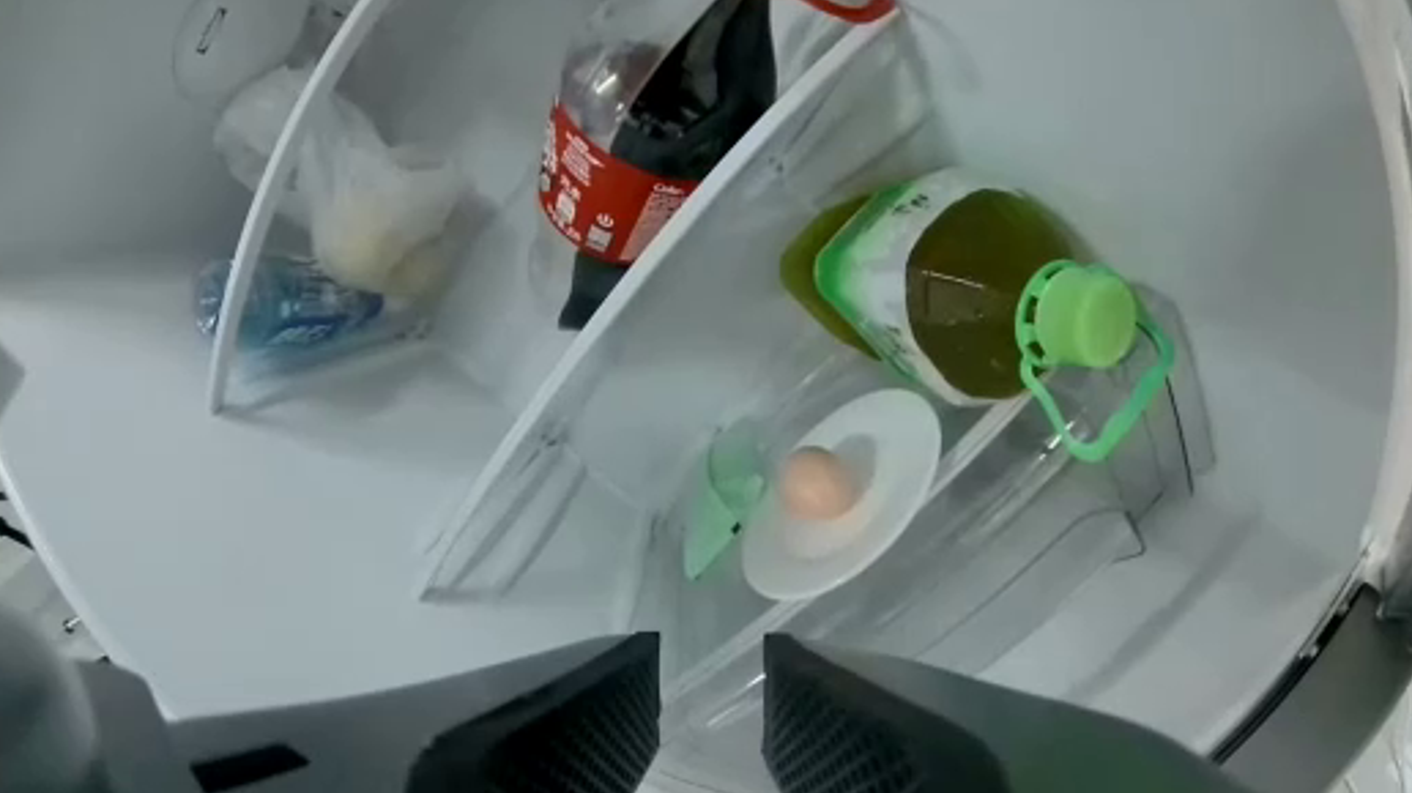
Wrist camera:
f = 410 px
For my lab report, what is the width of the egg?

44 millimetres.

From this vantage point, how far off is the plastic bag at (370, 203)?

238 millimetres.

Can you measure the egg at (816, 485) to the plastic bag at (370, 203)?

380 millimetres.

